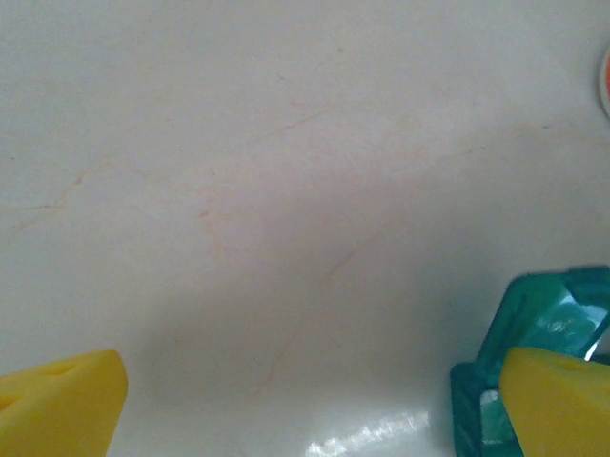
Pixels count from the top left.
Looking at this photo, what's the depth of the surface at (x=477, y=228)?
approximately 121 mm
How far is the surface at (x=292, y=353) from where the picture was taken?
approximately 120 mm
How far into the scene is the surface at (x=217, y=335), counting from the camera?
approximately 120 mm
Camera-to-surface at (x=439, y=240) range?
approximately 121 mm
